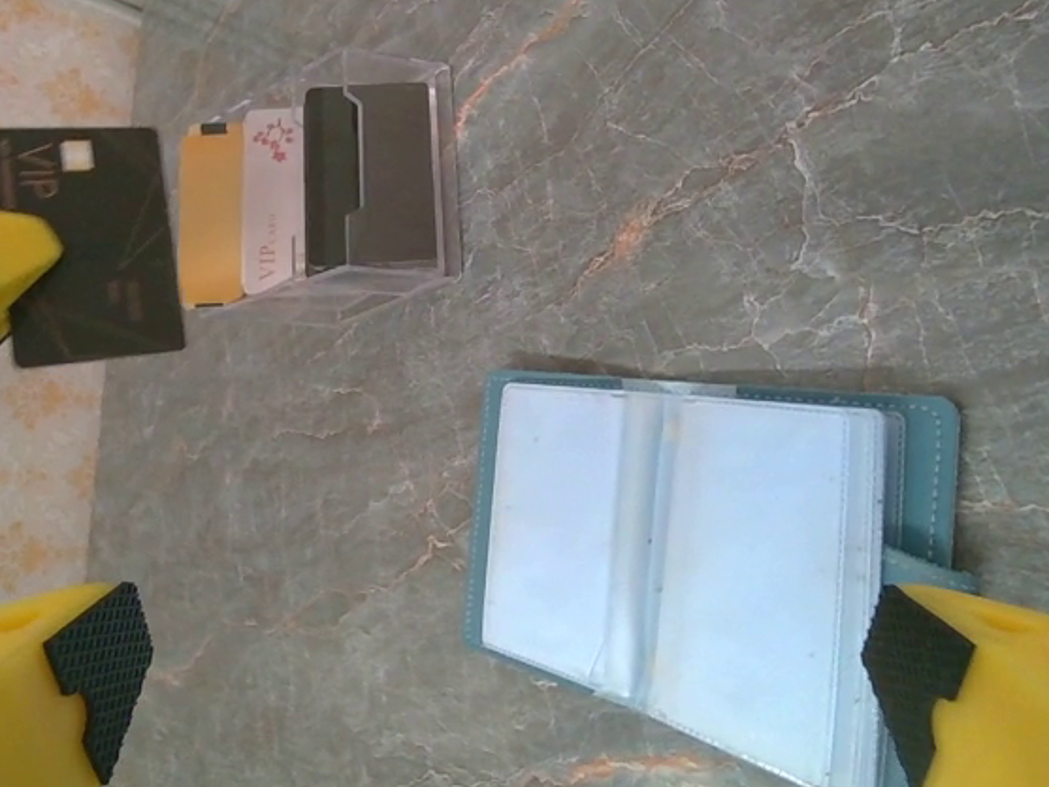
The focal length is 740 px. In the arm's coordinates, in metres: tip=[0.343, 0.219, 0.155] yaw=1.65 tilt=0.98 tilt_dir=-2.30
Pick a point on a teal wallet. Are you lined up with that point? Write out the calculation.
Teal wallet: at (878, 450)
Spot straight below the gripper: (867, 556)
Gap right in the image ≈ 0.005 m
Gap up in the image ≈ 0.025 m
Image right, in the arm's axes = (cos(yaw), sin(yaw)) = (cos(1.65), sin(1.65)) = (-0.079, 0.997)
Image up, in the arm's axes = (-sin(yaw), cos(yaw)) = (-0.997, -0.079)
Move = gap right * image right + gap up * image up = 0.005 * (-0.079, 0.997) + 0.025 * (-0.997, -0.079) = (-0.025, 0.003) m
Goal = tip + move = (0.343, 0.219) + (-0.025, 0.003) = (0.318, 0.222) m
Length of the move = sqrt((-0.025)^2 + 0.003^2) = 0.025 m
Lined up (within 0.02 m)? 0.025 >= 0.02, so no
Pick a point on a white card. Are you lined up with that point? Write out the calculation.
White card: at (275, 249)
Spot straight below the gripper: (867, 556)
Gap right in the image ≈ -0.228 m
Gap up in the image ≈ 0.121 m
Image right, in the arm's axes = (cos(yaw), sin(yaw)) = (cos(1.65), sin(1.65)) = (-0.079, 0.997)
Image up, in the arm's axes = (-sin(yaw), cos(yaw)) = (-0.997, -0.079)
Move = gap right * image right + gap up * image up = -0.228 * (-0.079, 0.997) + 0.121 * (-0.997, -0.079) = (-0.103, -0.237) m
Goal = tip + move = (0.343, 0.219) + (-0.103, -0.237) = (0.240, -0.018) m
Length of the move = sqrt((-0.103)^2 + (-0.237)^2) = 0.258 m
Lined up (within 0.02 m)? 0.258 >= 0.02, so no
